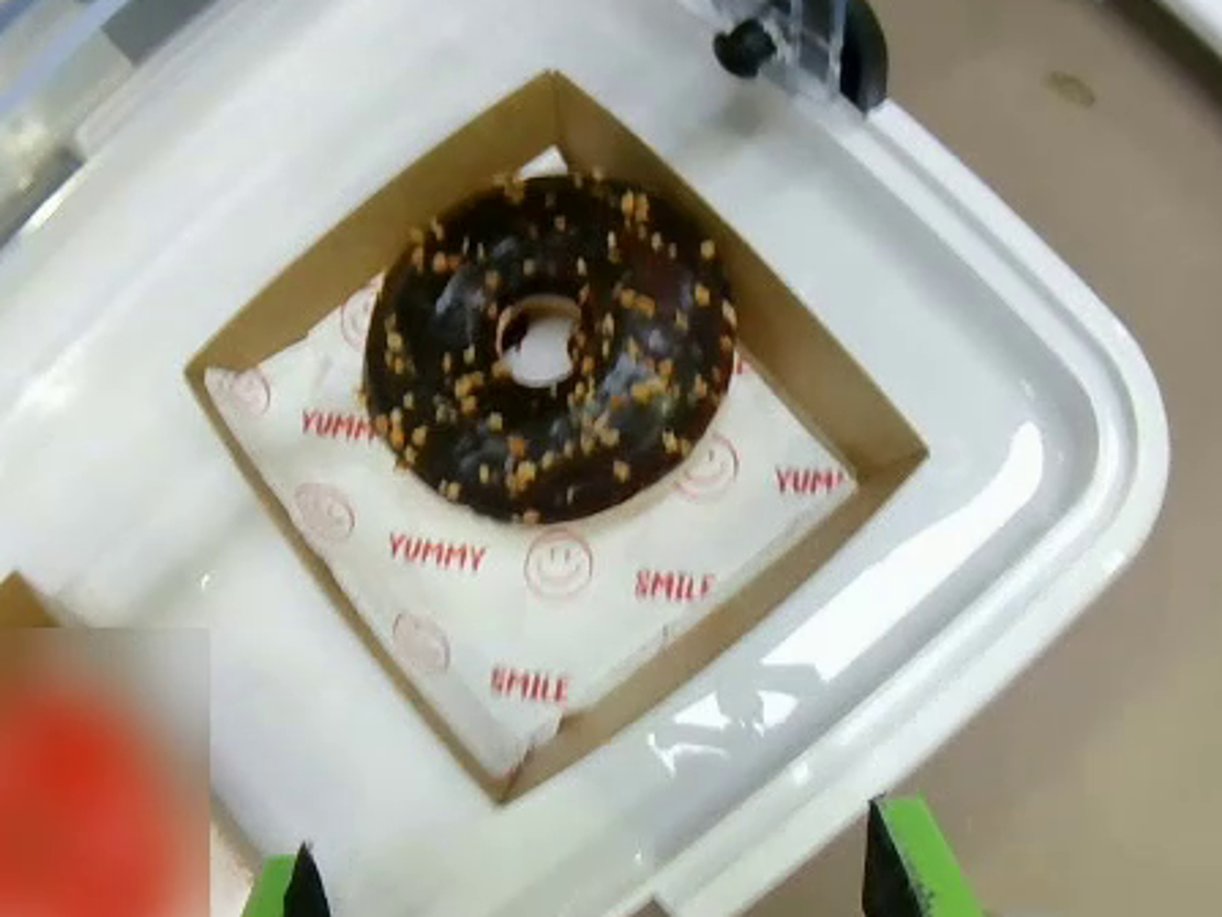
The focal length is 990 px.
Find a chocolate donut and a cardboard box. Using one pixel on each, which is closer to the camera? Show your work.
Chocolate donut: at (601, 252), depth ~ 22.5 cm
Cardboard box: at (546, 115), depth ~ 24.9 cm
Comparison: 22.5 < 24.9
Closer to the camera: chocolate donut
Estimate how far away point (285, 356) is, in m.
0.269
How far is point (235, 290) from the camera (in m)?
0.281
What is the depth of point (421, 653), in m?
0.257
